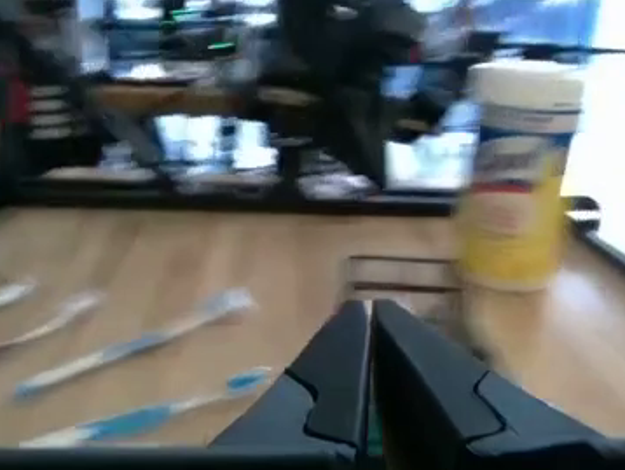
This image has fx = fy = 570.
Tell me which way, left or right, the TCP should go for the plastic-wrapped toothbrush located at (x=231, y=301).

left

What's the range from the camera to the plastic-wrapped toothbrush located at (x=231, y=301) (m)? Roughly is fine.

0.50

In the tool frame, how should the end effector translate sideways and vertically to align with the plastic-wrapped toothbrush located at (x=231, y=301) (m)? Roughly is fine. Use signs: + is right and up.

(-0.09, -0.18)

